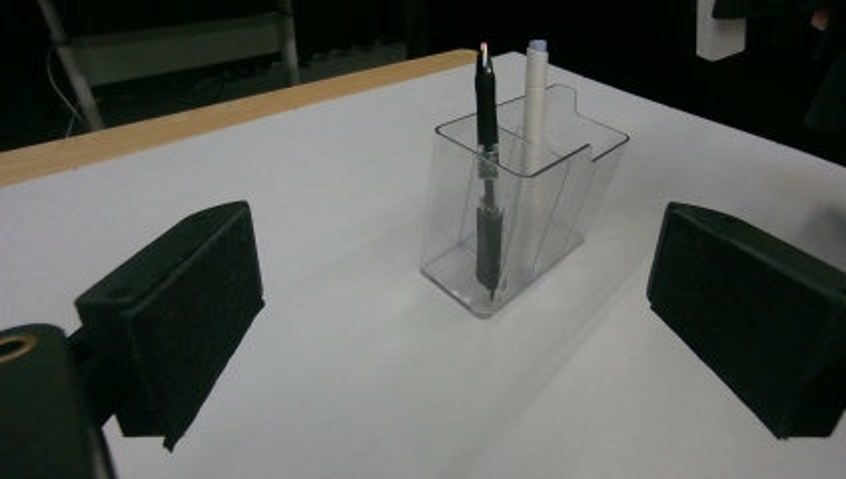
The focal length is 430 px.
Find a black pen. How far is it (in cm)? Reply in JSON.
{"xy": [489, 214], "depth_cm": 22.3}
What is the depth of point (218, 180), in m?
0.355
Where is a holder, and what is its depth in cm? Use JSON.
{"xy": [551, 174], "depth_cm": 21.3}
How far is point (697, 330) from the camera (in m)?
0.077
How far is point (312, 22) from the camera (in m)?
2.402
